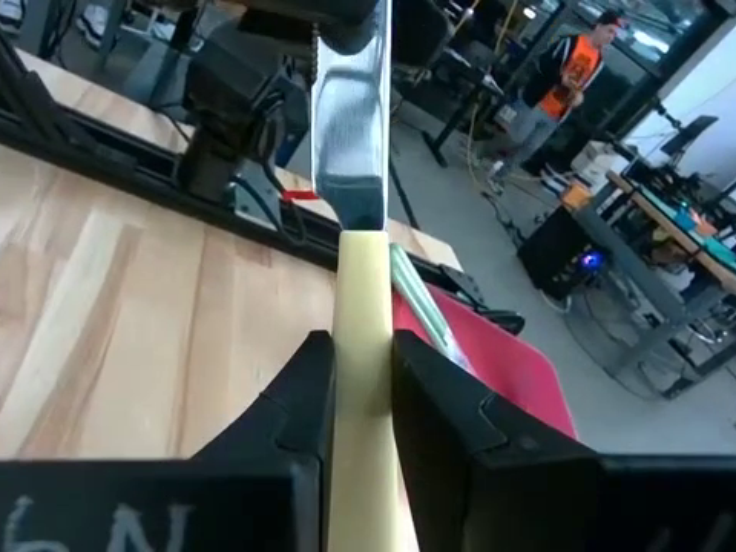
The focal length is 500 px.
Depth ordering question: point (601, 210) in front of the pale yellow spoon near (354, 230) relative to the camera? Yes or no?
No
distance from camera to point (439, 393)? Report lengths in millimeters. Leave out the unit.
79
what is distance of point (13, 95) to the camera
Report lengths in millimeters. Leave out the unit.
372
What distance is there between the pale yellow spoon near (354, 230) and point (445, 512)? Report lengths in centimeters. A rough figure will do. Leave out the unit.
5
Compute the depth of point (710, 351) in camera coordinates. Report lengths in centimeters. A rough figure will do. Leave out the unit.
345
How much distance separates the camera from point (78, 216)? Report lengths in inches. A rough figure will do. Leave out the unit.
15
